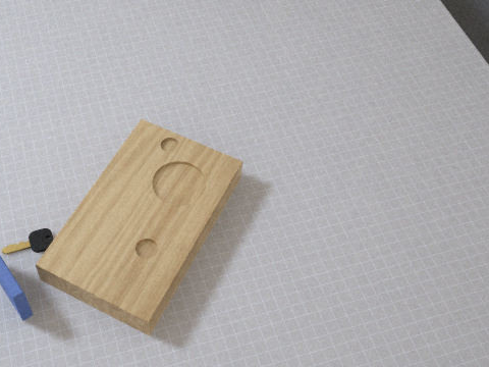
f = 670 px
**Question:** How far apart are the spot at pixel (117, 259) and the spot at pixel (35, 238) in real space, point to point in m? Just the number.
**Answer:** 0.077

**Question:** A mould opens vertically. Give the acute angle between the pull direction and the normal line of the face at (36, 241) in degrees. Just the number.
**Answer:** 1

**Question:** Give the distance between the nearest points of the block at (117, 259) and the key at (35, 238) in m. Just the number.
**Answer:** 0.008

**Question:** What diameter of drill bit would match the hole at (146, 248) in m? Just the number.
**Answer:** 0.017

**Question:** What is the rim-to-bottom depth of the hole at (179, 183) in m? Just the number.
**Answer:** 0.004

